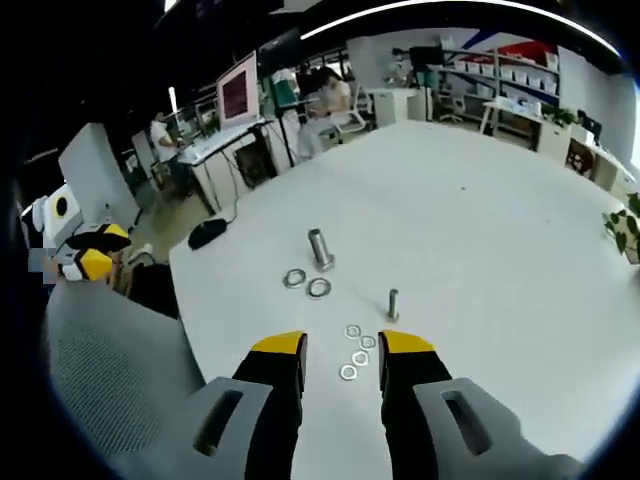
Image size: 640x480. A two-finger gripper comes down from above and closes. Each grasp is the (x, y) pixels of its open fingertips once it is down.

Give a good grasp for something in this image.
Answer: [[308, 244], [331, 252]]

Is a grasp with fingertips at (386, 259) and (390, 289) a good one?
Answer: No

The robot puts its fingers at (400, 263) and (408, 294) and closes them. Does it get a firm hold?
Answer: No

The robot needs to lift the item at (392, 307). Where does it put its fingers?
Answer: [[379, 312], [405, 301]]

